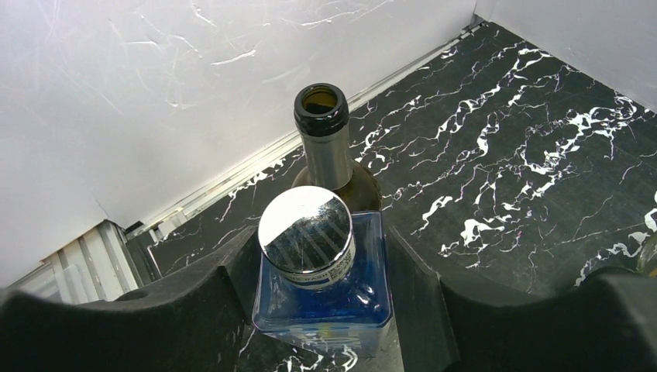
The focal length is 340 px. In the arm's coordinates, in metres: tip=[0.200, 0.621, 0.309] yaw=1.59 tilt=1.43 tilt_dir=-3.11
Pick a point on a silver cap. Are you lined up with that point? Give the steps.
Silver cap: pixel (304, 229)
Spot straight below the gripper: (311, 229)
Offset right in the image: about 0.003 m
Offset up in the image: about -0.014 m
Image right, in the arm's axes = (cos(yaw), sin(yaw)) = (cos(1.59), sin(1.59)) = (-0.019, 1.000)
Image up, in the arm's axes = (-sin(yaw), cos(yaw)) = (-1.000, -0.019)
Move = offset right * image right + offset up * image up = 0.003 * (-0.019, 1.000) + (-0.014) * (-1.000, -0.019) = (0.014, 0.003) m
New position = tip + move = (0.200, 0.621) + (0.014, 0.003) = (0.214, 0.624) m
Length of the move = sqrt(0.014^2 + 0.003^2) = 0.014 m
Lined up (within 0.02 m)? 0.014 < 0.02, so yes
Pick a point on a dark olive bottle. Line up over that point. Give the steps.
Dark olive bottle: pixel (334, 172)
Spot straight below the gripper: (311, 229)
Offset right in the image: about 0.009 m
Offset up in the image: about 0.054 m
Image right, in the arm's axes = (cos(yaw), sin(yaw)) = (cos(1.59), sin(1.59)) = (-0.019, 1.000)
Image up, in the arm's axes = (-sin(yaw), cos(yaw)) = (-1.000, -0.019)
Move = offset right * image right + offset up * image up = 0.009 * (-0.019, 1.000) + 0.054 * (-1.000, -0.019) = (-0.054, 0.008) m
New position = tip + move = (0.200, 0.621) + (-0.054, 0.008) = (0.146, 0.629) m
Length of the move = sqrt((-0.054)^2 + 0.008^2) = 0.055 m
Lined up already (within 0.02 m)? 0.055 >= 0.02, so no
